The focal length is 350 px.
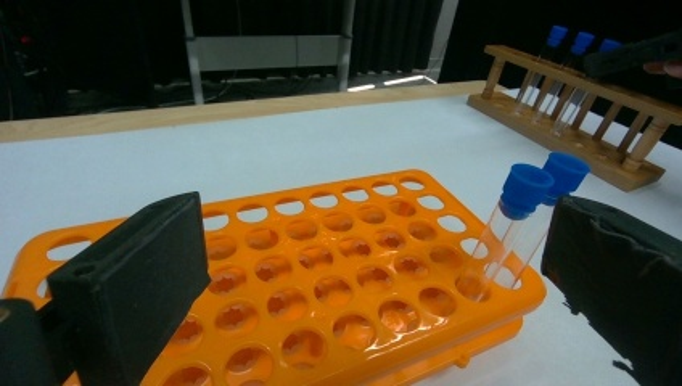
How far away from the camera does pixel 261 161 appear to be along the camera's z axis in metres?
0.341

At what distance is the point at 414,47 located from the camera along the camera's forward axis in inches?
100.61

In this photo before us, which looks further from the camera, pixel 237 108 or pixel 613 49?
pixel 237 108

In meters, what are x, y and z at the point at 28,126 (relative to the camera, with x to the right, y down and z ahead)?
(-0.348, -0.075, 0.386)

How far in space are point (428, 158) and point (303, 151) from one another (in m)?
0.135

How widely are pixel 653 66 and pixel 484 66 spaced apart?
104.9 centimetres

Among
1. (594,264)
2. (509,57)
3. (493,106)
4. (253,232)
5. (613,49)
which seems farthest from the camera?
(493,106)

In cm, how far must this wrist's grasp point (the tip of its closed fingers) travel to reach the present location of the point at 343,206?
10.4

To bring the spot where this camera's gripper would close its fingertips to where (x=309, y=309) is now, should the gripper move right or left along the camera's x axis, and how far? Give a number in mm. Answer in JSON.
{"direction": "left", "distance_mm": 24}

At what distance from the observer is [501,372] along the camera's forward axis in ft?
0.633

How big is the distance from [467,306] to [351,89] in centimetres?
224.0

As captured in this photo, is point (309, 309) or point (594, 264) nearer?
point (594, 264)

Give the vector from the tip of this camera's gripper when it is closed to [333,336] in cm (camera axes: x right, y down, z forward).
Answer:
(-1.3, 5.3, 3.3)

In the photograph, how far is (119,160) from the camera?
318mm

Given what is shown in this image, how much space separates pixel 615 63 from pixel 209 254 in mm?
426

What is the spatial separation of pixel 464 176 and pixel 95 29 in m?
1.685

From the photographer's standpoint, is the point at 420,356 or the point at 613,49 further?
the point at 613,49

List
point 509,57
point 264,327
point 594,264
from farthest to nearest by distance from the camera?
point 509,57 > point 264,327 > point 594,264

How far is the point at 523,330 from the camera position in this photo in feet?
0.710

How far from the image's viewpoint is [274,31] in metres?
1.943

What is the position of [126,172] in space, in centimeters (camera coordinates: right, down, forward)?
(-18.8, -1.8, 30.4)

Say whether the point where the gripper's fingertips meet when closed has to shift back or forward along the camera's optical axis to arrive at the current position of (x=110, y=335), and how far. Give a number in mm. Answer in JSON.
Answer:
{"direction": "back", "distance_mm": 58}

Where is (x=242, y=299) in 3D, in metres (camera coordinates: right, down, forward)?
(-0.045, 0.048, 0.157)

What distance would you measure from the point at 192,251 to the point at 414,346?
0.109m

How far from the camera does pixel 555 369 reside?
0.198 m

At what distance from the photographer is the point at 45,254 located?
0.546ft

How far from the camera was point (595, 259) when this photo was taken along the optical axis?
0.233 feet
